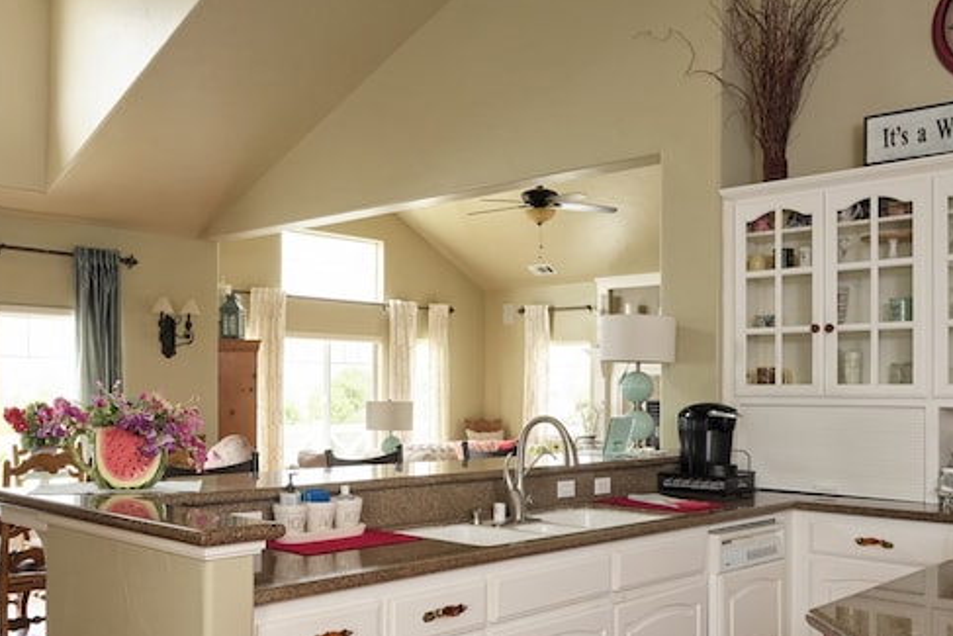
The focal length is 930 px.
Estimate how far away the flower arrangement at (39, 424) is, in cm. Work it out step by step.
Opposite edges: (12, 431), (86, 416)
Actual size ≈ 20.9 cm
Size in the image = √((86 - 12)² + (431 - 416)²) = 76 px
Distance = focal length × actual size / size in the image = 930 × 20.9 / 76 = 255.8 cm
